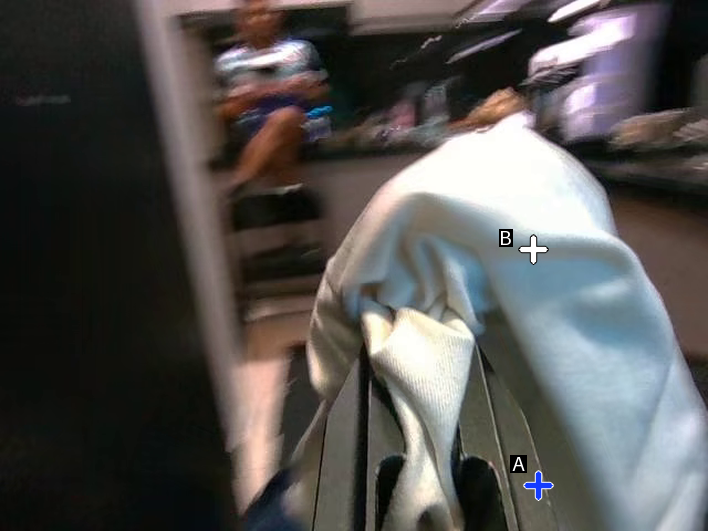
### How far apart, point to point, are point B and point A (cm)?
4.4 cm

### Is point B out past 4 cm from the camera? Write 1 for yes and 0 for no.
1

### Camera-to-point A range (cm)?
6.7 cm or so.

